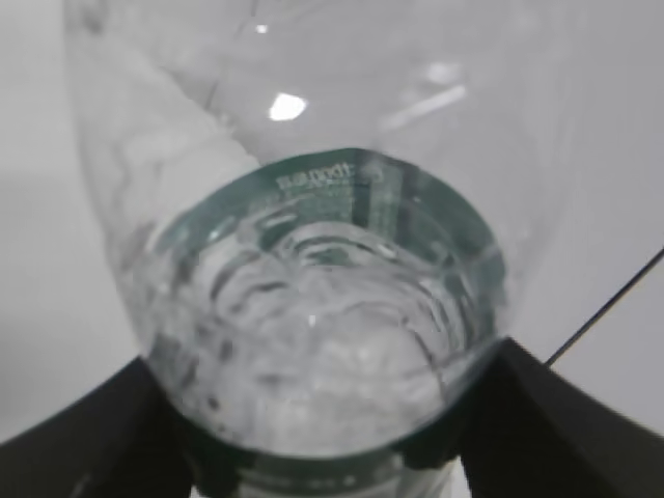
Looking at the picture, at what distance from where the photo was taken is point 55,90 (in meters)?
0.40

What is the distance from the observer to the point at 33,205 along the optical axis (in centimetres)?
29.1

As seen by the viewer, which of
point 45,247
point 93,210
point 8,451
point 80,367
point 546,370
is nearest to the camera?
point 8,451

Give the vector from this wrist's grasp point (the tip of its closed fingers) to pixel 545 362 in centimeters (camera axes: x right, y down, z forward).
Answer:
(14.7, 6.6, 23.3)

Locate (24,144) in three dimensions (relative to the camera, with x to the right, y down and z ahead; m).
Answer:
(-0.200, -0.055, 0.331)

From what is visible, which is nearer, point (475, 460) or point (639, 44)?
point (475, 460)

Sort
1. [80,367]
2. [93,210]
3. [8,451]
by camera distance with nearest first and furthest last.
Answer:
[8,451] → [80,367] → [93,210]

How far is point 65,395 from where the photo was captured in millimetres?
214

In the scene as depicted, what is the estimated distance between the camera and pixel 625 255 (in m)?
0.32

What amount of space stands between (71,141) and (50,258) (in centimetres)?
12.8

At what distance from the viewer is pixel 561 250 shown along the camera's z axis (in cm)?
34.0

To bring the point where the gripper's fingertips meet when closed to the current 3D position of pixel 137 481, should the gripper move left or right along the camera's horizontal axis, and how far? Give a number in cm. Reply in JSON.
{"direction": "left", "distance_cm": 2.7}

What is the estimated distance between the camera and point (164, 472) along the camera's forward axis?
0.09 m

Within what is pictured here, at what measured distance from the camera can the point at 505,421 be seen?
0.08 meters

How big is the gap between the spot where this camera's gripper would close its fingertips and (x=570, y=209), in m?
0.27

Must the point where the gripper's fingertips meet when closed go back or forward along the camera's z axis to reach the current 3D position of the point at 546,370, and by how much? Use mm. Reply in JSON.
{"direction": "back", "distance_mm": 33}

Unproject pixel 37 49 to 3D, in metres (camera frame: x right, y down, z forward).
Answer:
(-0.242, -0.148, 0.419)

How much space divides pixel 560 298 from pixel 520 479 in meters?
0.29

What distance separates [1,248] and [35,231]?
0.074 ft

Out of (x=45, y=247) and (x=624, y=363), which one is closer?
(x=45, y=247)

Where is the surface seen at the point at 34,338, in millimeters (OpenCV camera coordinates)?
(-131, 48, 225)

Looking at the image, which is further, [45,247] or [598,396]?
[598,396]

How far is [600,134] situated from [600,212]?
0.160 feet

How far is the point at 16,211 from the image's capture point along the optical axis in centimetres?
28.1

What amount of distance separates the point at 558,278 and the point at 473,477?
27.2cm

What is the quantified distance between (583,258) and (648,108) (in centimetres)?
9.8

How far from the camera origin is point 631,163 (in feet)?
1.02
